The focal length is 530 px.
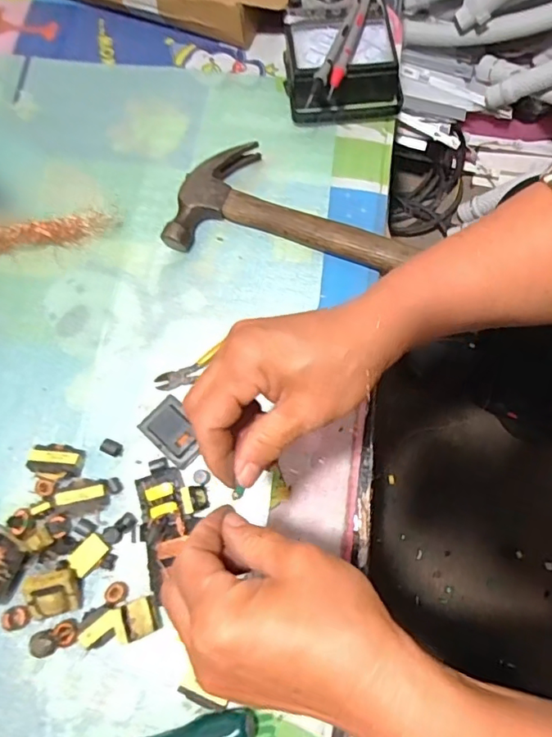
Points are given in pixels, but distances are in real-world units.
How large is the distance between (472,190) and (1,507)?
0.79 m

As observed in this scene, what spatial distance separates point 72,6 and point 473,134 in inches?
23.03

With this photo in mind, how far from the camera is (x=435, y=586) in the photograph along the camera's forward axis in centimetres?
69.9

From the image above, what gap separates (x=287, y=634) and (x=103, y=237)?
44.1cm

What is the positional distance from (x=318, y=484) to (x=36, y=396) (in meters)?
0.27

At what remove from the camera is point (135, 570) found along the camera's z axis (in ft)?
1.53

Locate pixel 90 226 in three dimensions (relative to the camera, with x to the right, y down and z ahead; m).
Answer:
(-0.176, -0.137, 0.537)

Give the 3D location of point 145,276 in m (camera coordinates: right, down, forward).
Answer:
(-0.124, -0.090, 0.537)

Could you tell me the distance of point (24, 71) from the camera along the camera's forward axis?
0.61 meters

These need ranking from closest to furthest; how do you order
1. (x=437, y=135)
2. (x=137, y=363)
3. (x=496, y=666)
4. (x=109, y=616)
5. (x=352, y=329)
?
(x=352, y=329), (x=109, y=616), (x=137, y=363), (x=496, y=666), (x=437, y=135)

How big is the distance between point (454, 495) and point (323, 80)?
1.815ft

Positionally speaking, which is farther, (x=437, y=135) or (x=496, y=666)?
(x=437, y=135)

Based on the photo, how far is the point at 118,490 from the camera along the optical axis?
48.3 cm

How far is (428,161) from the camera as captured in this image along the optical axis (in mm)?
825

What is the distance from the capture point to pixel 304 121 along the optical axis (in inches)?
21.87

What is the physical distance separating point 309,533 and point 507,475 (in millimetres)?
409

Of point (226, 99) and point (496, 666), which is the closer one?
point (226, 99)

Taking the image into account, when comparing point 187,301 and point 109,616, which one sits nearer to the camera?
point 109,616

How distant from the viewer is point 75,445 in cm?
49.9

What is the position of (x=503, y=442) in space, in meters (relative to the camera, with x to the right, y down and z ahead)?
(0.331, 0.107, 0.745)

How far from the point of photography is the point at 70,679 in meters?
0.45

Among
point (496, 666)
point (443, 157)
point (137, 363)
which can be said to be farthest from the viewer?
point (443, 157)

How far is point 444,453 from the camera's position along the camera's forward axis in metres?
0.75
